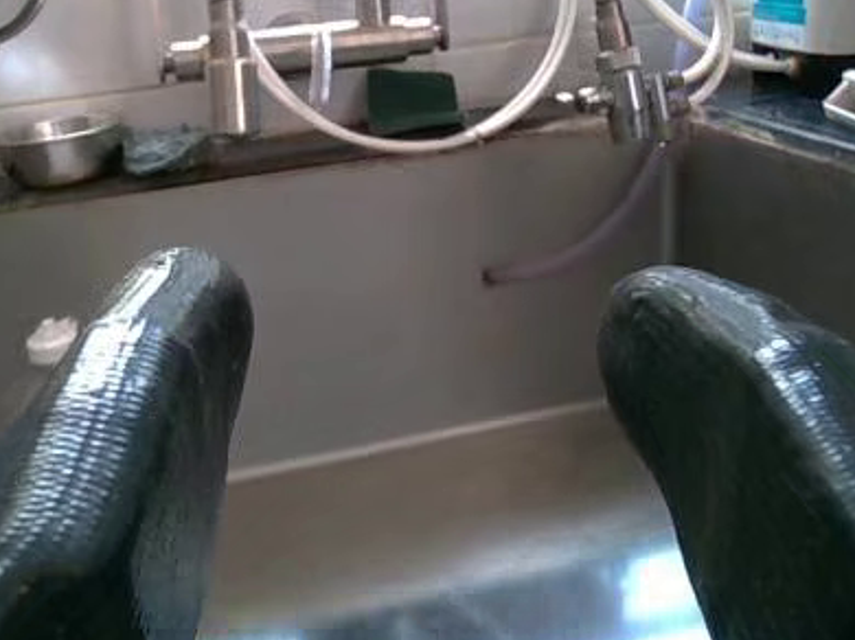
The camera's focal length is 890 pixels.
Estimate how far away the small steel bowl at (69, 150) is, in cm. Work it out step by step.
Actual size ≈ 7.2 cm
Opposite edges: (3, 162), (119, 142)
Size in pixels = √((119 − 3)² + (162 − 142)²) = 118 px
Depth = focal length × actual size / size in pixels = 890 × 7.2 / 118 = 54.3 cm
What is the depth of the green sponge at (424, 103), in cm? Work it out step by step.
Actual size ≈ 6.2 cm
Opposite edges: (367, 103), (457, 103)
Size in pixels = 457 − 367 = 90 px
Depth = focal length × actual size / size in pixels = 890 × 6.2 / 90 = 61.3 cm
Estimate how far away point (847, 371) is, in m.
0.069
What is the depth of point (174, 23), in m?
0.590
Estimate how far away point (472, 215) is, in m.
0.601
